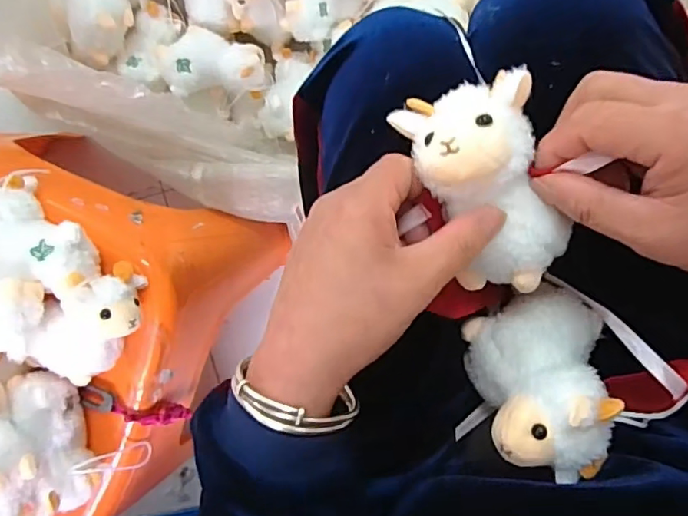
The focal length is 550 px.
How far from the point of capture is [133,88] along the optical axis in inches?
22.34

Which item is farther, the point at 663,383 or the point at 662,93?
the point at 663,383

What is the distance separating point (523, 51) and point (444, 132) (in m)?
0.093

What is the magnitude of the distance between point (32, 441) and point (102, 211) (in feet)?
0.690

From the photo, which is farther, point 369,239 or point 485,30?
point 485,30

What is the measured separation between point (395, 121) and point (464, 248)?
78 millimetres

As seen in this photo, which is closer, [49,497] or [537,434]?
[537,434]

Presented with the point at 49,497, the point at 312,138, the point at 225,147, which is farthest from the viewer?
the point at 225,147

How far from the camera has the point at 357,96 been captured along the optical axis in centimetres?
33.4

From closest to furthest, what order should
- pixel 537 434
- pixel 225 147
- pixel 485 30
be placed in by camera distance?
pixel 537 434
pixel 485 30
pixel 225 147

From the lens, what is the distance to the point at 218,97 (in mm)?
748

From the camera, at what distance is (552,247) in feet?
0.942

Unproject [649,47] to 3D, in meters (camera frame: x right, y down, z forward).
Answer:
(0.170, -0.117, 0.307)

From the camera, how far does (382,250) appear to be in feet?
0.869

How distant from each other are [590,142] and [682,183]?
0.041 m

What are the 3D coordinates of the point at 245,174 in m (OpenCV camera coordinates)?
(-0.112, -0.095, 0.627)

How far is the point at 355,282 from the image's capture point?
0.257 metres

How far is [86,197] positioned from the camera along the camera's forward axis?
0.537m

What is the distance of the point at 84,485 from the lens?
48.1cm

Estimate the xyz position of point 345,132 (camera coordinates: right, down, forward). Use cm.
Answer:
(0.1, -7.8, 34.3)

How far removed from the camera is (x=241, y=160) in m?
0.647

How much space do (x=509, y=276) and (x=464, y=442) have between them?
0.116 metres

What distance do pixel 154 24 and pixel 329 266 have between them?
22.14 inches
